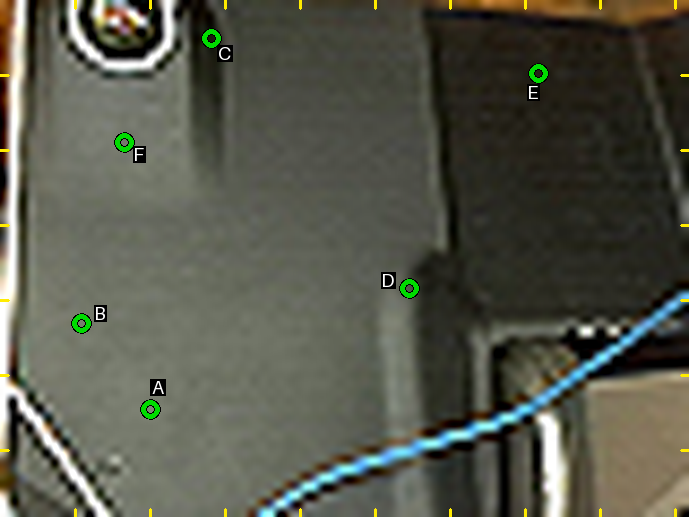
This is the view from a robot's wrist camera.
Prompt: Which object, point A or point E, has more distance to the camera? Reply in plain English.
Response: Of point A and point E, the one sitting further away is point E.

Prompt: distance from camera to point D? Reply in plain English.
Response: Point D has a depth from the camera of 42.1 cm.

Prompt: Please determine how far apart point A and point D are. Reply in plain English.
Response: The estimated distance from point D to point A is 14.4 cm.

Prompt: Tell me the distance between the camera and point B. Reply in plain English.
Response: The z-distance from the camera to point B is 40.3 cm.

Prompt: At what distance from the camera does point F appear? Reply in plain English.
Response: In this image, the depth of point F is roughly 43.1 cm.

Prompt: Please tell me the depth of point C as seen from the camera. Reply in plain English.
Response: Judging by eye, point C is 45.7 cm from the camera.

